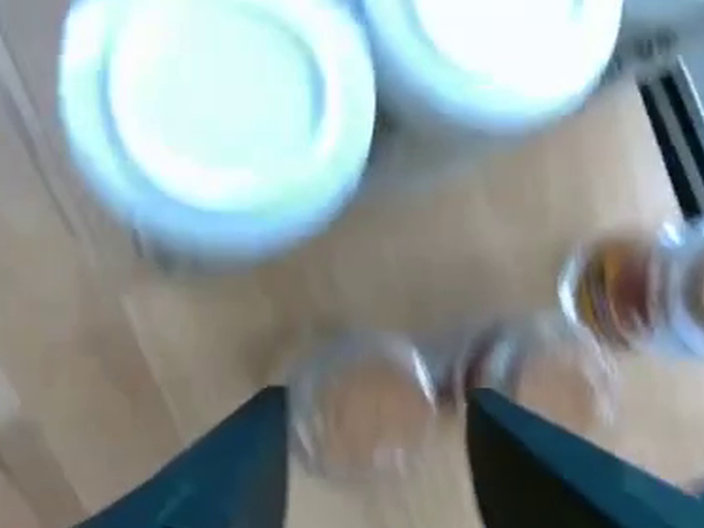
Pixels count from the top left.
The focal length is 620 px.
<question>Which side of the white-lidded jar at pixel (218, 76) is the inner side, facing the white lid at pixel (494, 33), in the image, left or right? Answer in JSON.</question>
<answer>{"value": "right"}</answer>
<question>Facing the camera, which way do I nudge the white-lidded jar so it gets nearer the white lid, my right or left? Answer in JSON.</question>
<answer>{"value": "left"}</answer>
